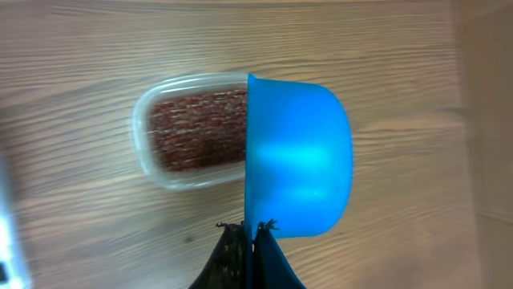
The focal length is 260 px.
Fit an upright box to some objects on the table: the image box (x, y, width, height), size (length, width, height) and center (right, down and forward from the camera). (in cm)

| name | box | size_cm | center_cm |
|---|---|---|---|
| clear plastic container | [131, 73, 117, 117] | [13.4, 12.7, 7.3] | [-7.3, -0.8, 31.2] |

